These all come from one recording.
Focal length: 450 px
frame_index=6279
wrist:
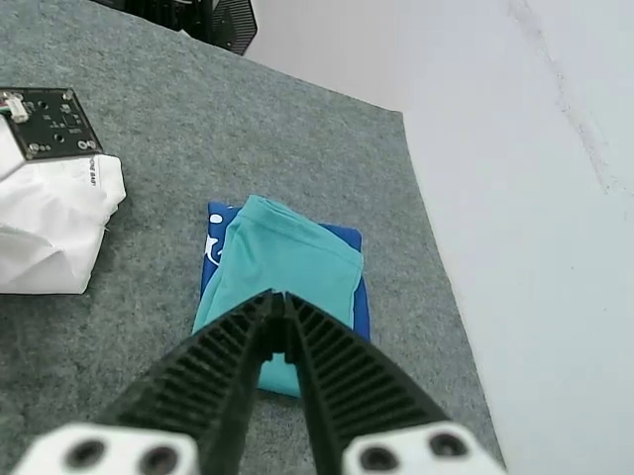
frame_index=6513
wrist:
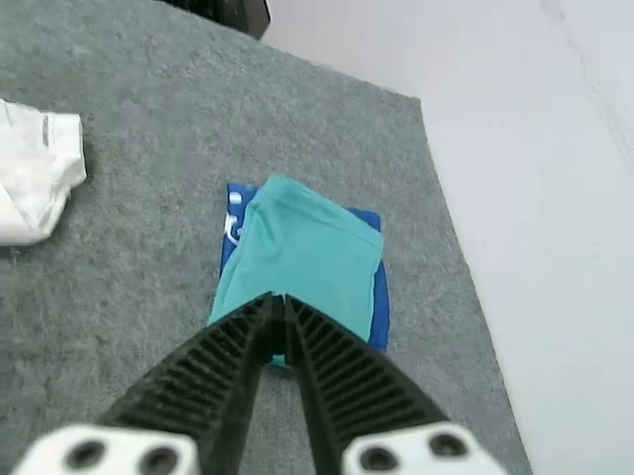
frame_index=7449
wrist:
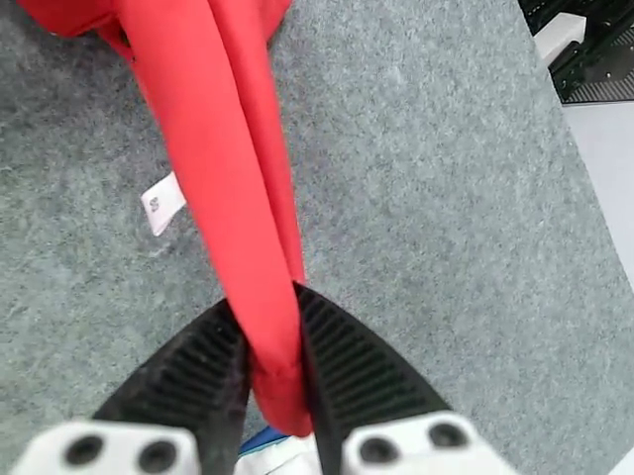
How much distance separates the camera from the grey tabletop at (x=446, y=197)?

I'd say 0.322 metres.

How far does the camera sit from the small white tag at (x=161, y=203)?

0.249 metres or so.

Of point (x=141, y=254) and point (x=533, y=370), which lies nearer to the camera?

Point (x=141, y=254) is closest.

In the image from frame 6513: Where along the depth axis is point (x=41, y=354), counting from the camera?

Roughly 0.303 metres from the viewpoint.

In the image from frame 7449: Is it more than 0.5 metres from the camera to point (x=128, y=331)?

Nope

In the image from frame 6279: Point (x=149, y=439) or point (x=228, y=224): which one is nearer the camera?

Point (x=149, y=439), it seems.

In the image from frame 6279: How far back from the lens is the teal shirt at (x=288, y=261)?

0.420 metres or so.

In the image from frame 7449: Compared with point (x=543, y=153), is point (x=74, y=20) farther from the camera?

Nope

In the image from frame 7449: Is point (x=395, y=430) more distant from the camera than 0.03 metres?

Yep

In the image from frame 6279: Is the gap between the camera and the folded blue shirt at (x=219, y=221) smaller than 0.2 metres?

Nope

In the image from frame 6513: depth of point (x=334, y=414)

Looks like 0.088 metres.

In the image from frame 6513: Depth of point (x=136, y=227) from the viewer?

I'd say 0.377 metres.

